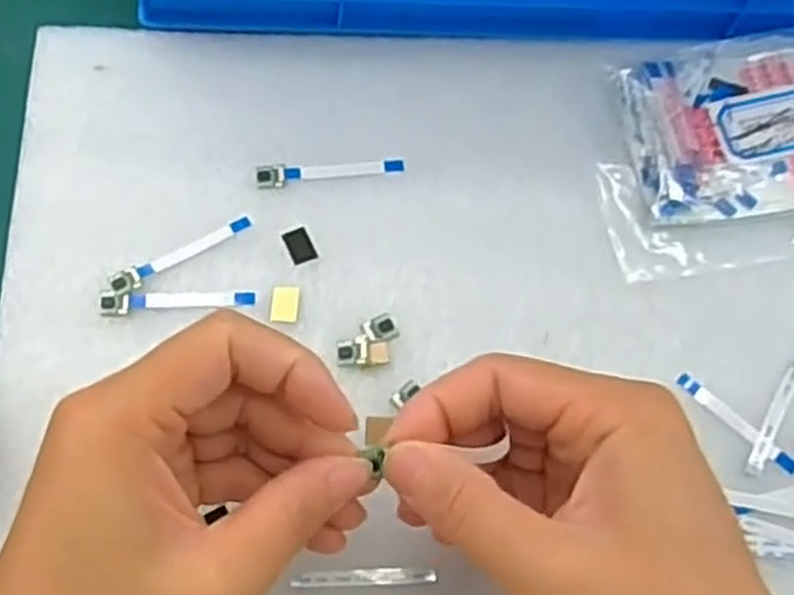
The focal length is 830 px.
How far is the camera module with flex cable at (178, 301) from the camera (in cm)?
32.4
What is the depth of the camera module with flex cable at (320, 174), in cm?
33.8
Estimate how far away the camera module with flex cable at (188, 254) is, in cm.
32.8
